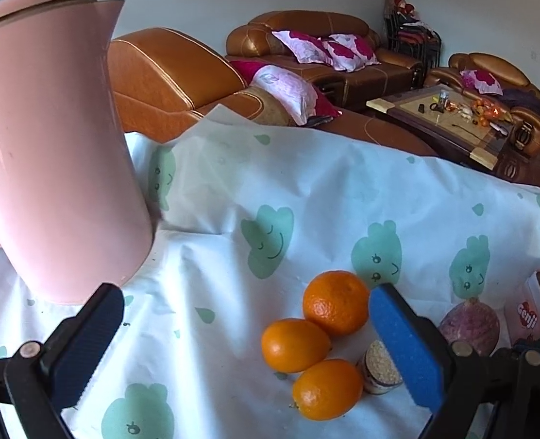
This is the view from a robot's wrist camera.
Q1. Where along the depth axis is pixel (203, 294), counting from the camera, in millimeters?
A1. I'd say 188 mm.

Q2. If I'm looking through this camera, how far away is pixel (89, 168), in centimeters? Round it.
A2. Close to 16 cm.

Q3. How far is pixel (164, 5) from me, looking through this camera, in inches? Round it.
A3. 66 in or so.

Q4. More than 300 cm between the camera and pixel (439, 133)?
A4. No

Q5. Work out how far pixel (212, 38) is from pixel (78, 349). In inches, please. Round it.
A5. My estimate is 101 in.

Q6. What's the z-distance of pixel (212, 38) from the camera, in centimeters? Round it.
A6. The camera is 209 cm from pixel (212, 38).

